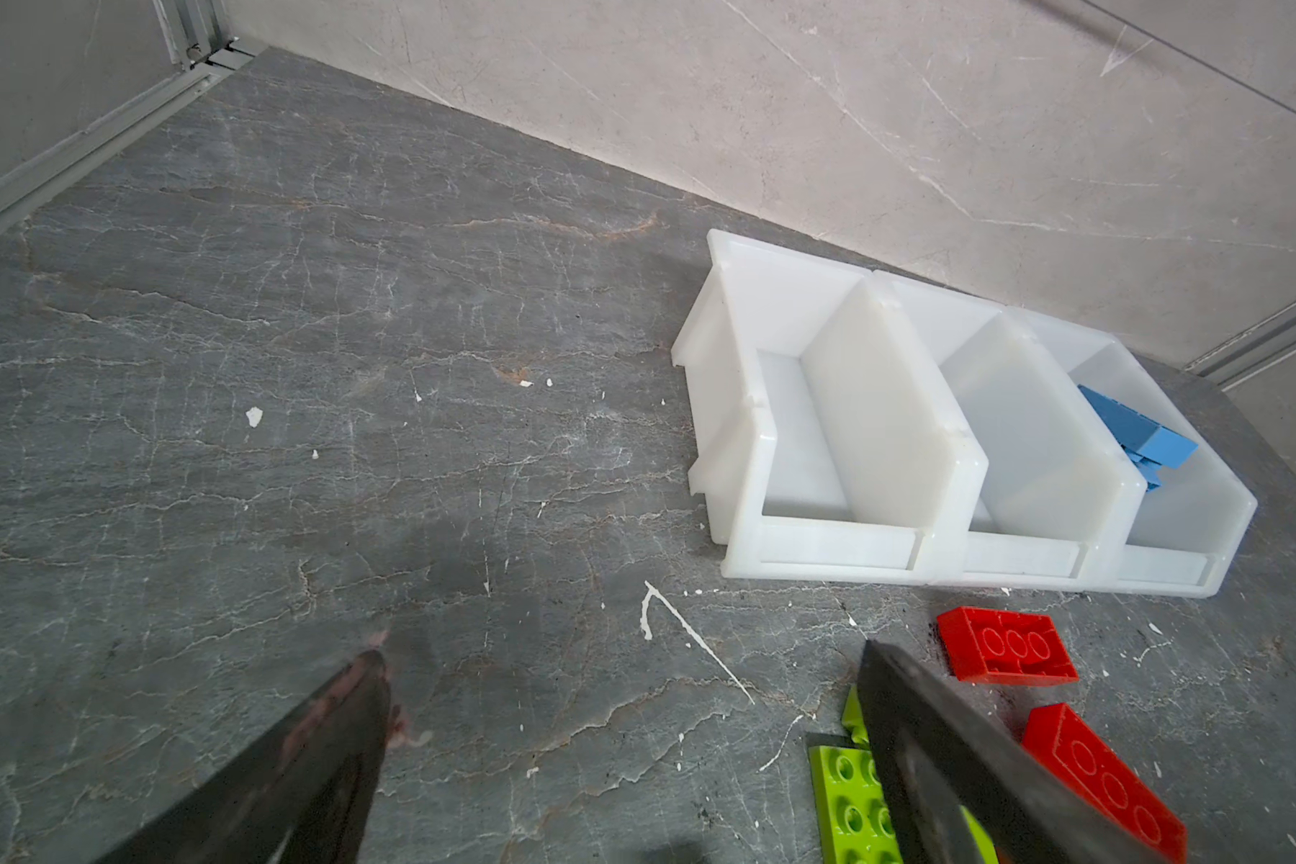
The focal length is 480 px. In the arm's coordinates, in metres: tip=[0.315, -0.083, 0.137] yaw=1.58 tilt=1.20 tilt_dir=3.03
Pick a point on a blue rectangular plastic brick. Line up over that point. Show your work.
Blue rectangular plastic brick: pixel (1138, 433)
Spot straight below the gripper: (533, 775)
Gap right in the image ≈ 0.357 m
Gap up in the image ≈ 0.168 m
Image right, in the arm's axes = (cos(yaw), sin(yaw)) = (cos(1.58), sin(1.58)) = (-0.009, 1.000)
Image up, in the arm's axes = (-sin(yaw), cos(yaw)) = (-1.000, -0.009)
Move = gap right × image right + gap up × image up = 0.357 × (-0.009, 1.000) + 0.168 × (-1.000, -0.009) = (-0.171, 0.355) m
New position = tip + move = (0.315, -0.083) + (-0.171, 0.355) = (0.144, 0.272) m
Distance to move = √((-0.171)² + 0.355²) = 0.394 m
Lined up to begin with (within 0.02 m)? 0.394 ≥ 0.02, so no
